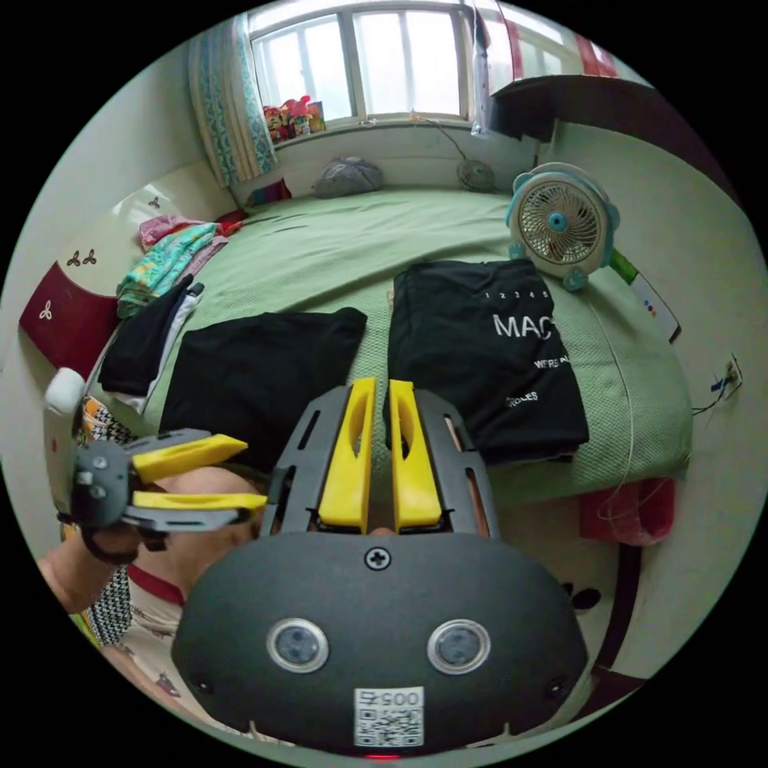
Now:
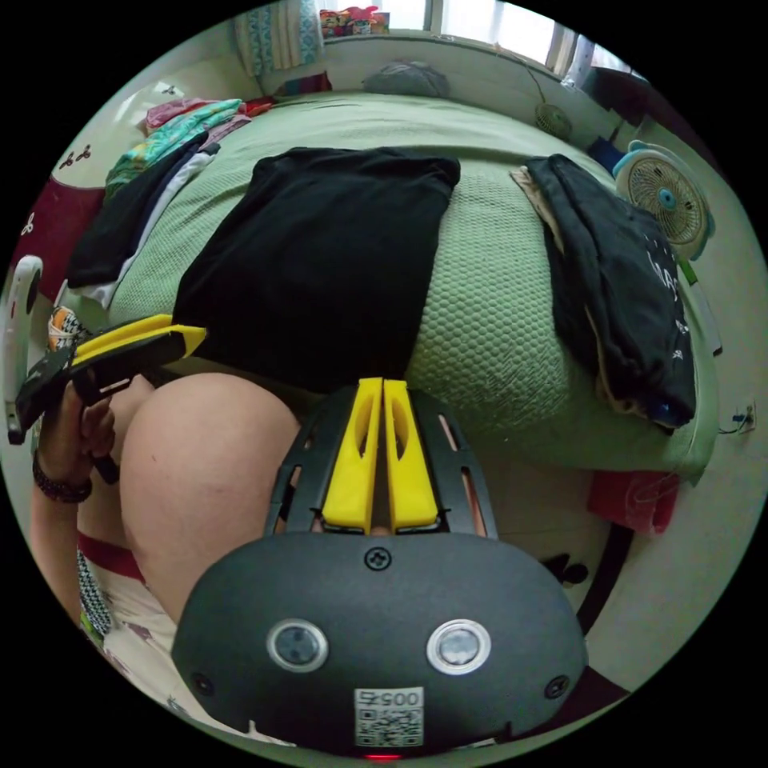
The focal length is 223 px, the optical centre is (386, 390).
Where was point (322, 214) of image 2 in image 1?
[261, 373]
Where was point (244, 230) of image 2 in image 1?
[225, 382]
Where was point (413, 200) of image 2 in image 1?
[306, 355]
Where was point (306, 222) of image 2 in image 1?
[254, 379]
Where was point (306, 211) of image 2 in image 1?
[254, 370]
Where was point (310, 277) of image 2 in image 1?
[257, 415]
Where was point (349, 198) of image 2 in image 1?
[275, 359]
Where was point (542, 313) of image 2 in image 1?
[376, 412]
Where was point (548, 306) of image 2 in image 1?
[381, 406]
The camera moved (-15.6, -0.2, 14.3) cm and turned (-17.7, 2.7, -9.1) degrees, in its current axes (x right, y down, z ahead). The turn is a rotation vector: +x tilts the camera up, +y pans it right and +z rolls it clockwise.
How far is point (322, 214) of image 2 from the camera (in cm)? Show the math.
Same point in image 1: (261, 373)
Lens distortion: too large to triangulate
Estimated depth ≈ 16.9 cm
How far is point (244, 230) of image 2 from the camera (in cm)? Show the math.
Same point in image 1: (225, 382)
Lens distortion: too large to triangulate
Estimated depth ≈ 16.9 cm
